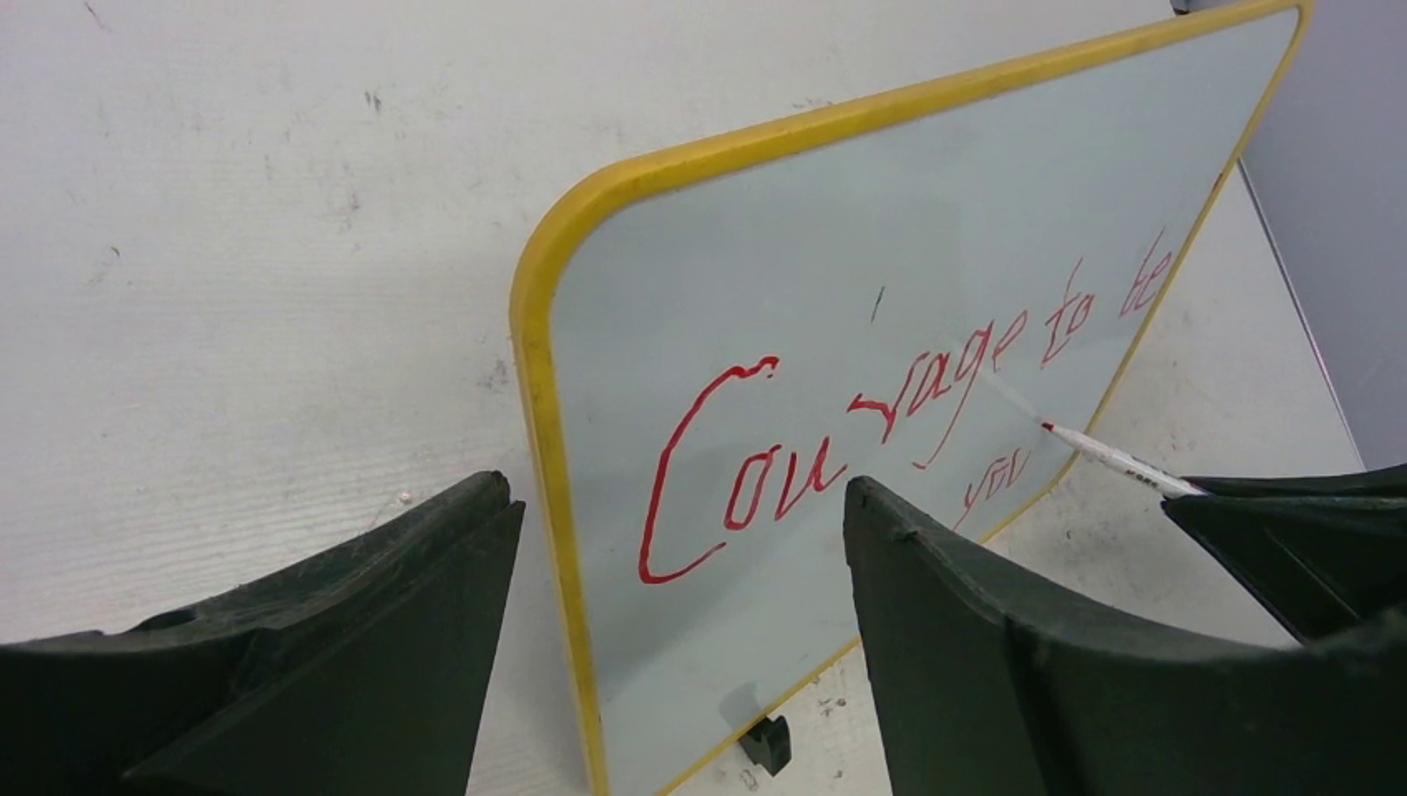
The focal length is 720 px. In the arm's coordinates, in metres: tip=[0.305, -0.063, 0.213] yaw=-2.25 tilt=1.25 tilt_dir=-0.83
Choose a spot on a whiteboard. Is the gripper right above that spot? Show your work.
Whiteboard: pixel (828, 289)
Spot straight below the gripper: (628, 511)
Gap right in the image ≈ 0.038 m
Gap up in the image ≈ 0.053 m
Image right, in the arm's axes = (cos(yaw), sin(yaw)) = (cos(-2.25), sin(-2.25)) = (-0.628, -0.778)
Image up, in the arm's axes = (-sin(yaw), cos(yaw)) = (0.778, -0.628)
Move = gap right × image right + gap up × image up = 0.038 × (-0.628, -0.778) + 0.053 × (0.778, -0.628) = (0.017, -0.063) m
Target = tip + move = (0.305, -0.063) + (0.017, -0.063) = (0.322, -0.126) m
Distance to move = √(0.017² + (-0.063)²) = 0.065 m
Lined up (within 0.02 m)? 0.065 ≥ 0.02, so no
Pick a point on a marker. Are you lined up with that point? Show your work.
Marker: pixel (1110, 456)
Spot straight below the gripper: (628, 511)
Gap right in the image ≈ 0.271 m
Gap up in the image ≈ 0.061 m
Image right, in the arm's axes = (cos(yaw), sin(yaw)) = (cos(-2.25), sin(-2.25)) = (-0.628, -0.778)
Image up, in the arm's axes = (-sin(yaw), cos(yaw)) = (0.778, -0.628)
Move = gap right × image right + gap up × image up = 0.271 × (-0.628, -0.778) + 0.061 × (0.778, -0.628) = (-0.123, -0.249) m
Target = tip + move = (0.305, -0.063) + (-0.123, -0.249) = (0.182, -0.312) m
Distance to move = √((-0.123)² + (-0.249)²) = 0.278 m
Lined up (within 0.02 m)? 0.278 ≥ 0.02, so no
